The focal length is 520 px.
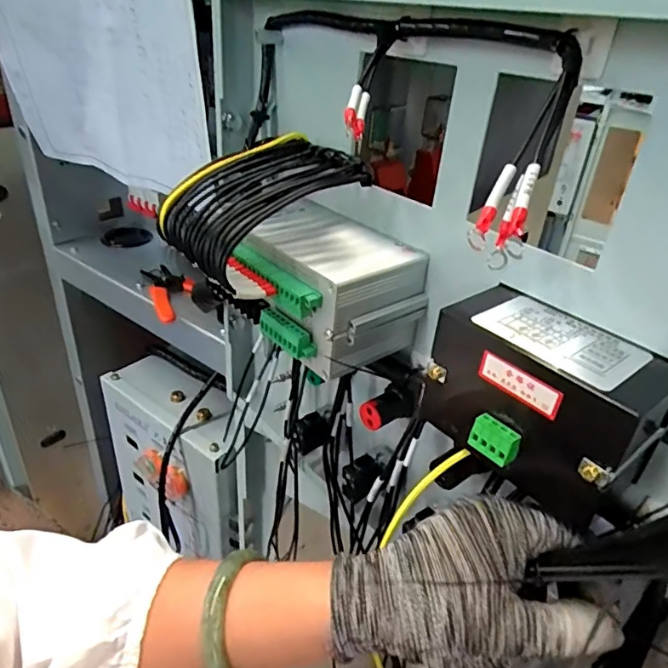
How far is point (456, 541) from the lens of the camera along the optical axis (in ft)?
0.814

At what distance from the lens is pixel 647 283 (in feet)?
0.778

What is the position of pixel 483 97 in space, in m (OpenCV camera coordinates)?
(0.079, -0.125, 0.276)

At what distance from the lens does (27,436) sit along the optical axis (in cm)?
154.1

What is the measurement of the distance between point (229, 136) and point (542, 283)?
29.4 cm

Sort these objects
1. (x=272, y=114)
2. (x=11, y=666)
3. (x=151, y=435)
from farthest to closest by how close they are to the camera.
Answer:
(x=151, y=435)
(x=272, y=114)
(x=11, y=666)

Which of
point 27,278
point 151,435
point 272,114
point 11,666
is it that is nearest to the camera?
point 11,666

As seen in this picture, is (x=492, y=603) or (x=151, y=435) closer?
(x=492, y=603)

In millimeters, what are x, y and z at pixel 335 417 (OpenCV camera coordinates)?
(1, 63, 397)

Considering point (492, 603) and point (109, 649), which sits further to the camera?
point (109, 649)

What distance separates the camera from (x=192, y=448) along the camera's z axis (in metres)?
0.715

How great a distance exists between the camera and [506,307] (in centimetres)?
27.2

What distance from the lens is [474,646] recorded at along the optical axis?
9.12 inches

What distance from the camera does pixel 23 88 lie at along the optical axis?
2.176 feet

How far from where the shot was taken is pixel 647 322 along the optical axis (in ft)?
0.799

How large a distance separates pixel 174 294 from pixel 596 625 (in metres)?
0.604

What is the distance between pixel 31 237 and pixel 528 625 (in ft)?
4.330

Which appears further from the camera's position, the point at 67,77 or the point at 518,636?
the point at 67,77

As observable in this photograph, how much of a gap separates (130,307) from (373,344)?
53.5cm

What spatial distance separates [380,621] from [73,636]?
15.7cm

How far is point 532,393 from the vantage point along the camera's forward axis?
239mm

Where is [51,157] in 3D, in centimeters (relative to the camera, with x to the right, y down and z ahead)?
(-37.3, -23.4, 68.3)

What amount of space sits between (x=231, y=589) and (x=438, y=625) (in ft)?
0.358
